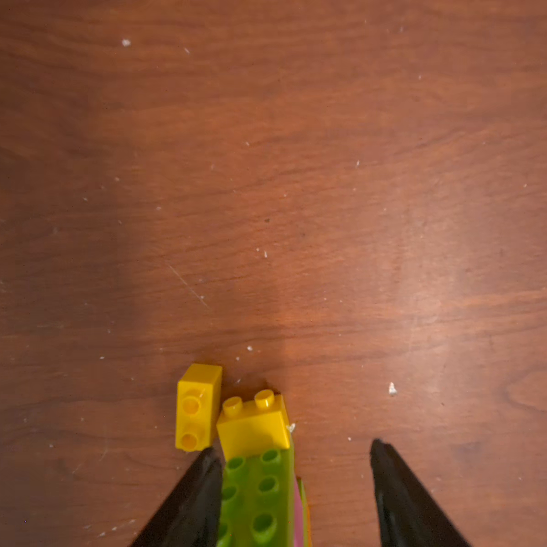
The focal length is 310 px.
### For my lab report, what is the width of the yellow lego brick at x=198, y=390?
For the yellow lego brick at x=198, y=390, the width is 1.9 cm.

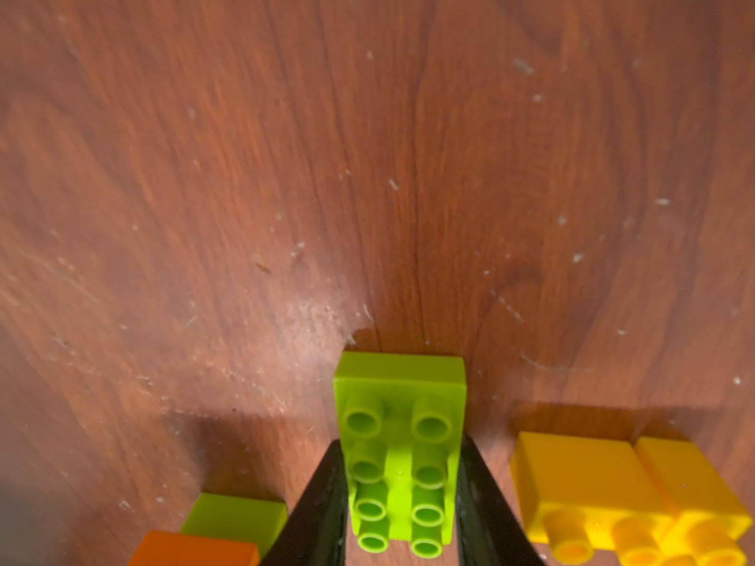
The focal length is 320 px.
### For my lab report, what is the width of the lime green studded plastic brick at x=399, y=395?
For the lime green studded plastic brick at x=399, y=395, the width is 2.9 cm.

